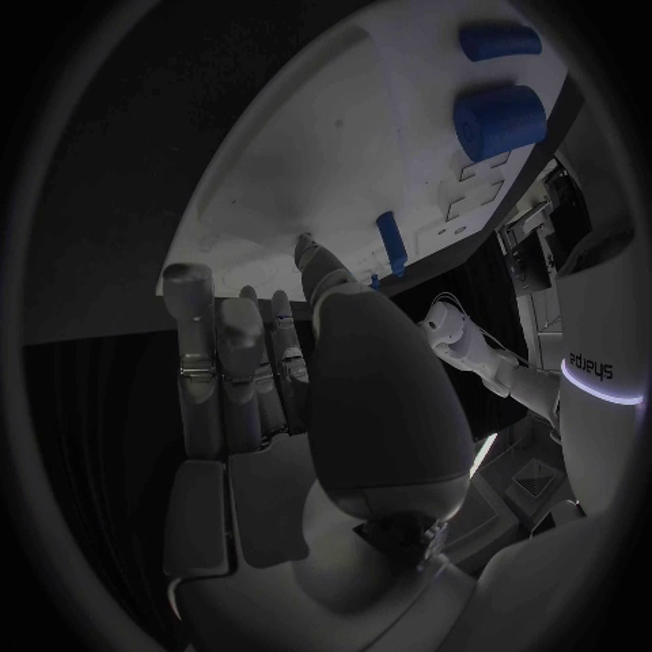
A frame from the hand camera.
How far away does the surface at column 450, row 287 sit from the point where this was shot? Tell me briefly.
Estimated at 48.2 in.

Please report the distance between the lens and the surface at column 458, row 201. Tell me briefly.
Roughly 5.7 in.

Depth reading at the surface at column 230, row 194? Tell me briefly.
I'd estimate 3.5 in.

I'm wondering how far the surface at column 458, row 201 is from the surface at column 431, row 181. Tell me briefly.
Straight line: 1.6 in.

